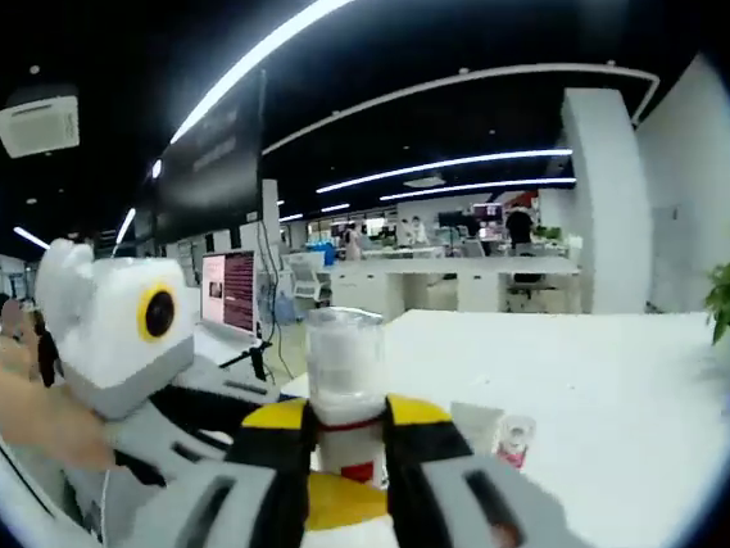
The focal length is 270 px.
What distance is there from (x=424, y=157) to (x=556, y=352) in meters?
4.606

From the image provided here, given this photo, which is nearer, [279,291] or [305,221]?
[279,291]

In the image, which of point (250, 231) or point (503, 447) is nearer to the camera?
point (503, 447)

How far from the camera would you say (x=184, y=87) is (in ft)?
5.183

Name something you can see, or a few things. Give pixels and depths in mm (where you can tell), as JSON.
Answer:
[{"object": "small red-topped bottle", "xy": [512, 440], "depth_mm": 211}, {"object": "clear cap", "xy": [345, 351]}, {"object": "white table", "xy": [608, 408]}]

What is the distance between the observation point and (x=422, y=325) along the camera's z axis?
1066 millimetres

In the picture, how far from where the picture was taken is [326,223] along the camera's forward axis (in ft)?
17.692

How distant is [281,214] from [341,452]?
18.658 feet

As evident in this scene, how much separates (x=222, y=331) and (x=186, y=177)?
470 millimetres

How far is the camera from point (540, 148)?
11.727ft

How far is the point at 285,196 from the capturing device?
5.379 m

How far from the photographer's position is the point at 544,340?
722 mm

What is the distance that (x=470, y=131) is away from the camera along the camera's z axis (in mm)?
3436

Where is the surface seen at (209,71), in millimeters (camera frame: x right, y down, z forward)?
(-1285, -1753, 1510)

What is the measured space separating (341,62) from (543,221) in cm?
506.5

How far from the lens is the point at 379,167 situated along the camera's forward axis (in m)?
4.982

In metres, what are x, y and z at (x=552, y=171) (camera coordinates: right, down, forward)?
(4.130, -2.243, 4.522)

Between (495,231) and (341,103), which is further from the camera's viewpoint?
(495,231)
